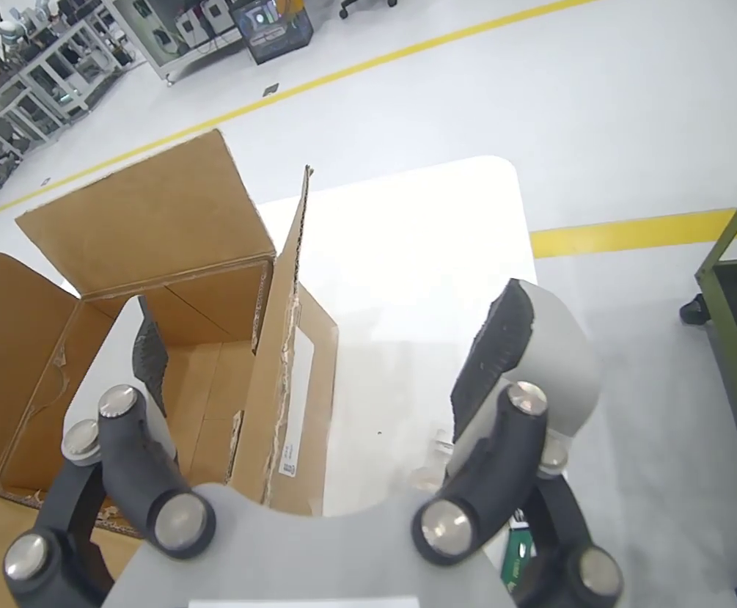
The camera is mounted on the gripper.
Estimate, in the real 3D scene, the distance from the surface at column 589, row 178 to the surface at column 47, row 441. Answer in a sentence.

The distance of the surface at column 589, row 178 from the surface at column 47, row 441 is about 146.8 centimeters.

What distance separates the surface at column 331, row 99 from the camera? Answer in a sentence.

The camera is separated from the surface at column 331, row 99 by 197.4 centimeters.

Which of the two, the surface at column 589, row 178 or the surface at column 54, row 448, is further from the camera? Answer in a sentence.

Comparing the surface at column 589, row 178 with the surface at column 54, row 448, the object at greater depth is the surface at column 589, row 178.

Would the surface at column 47, row 441 be more than 64 centimeters from the camera in this shot?

No.

Assess if the surface at column 24, row 407 is at a larger distance from the camera than the surface at column 702, row 274.

No.

Can you measure the surface at column 331, row 99 to the surface at column 54, row 448? Answer in a sentence.

The straight-line distance between the surface at column 331, row 99 and the surface at column 54, row 448 is 211.5 centimeters.

Along the viewing direction, how far away is the surface at column 423, row 244? Answer in a sentence.

The surface at column 423, row 244 has a depth from the camera of 47.9 centimeters.

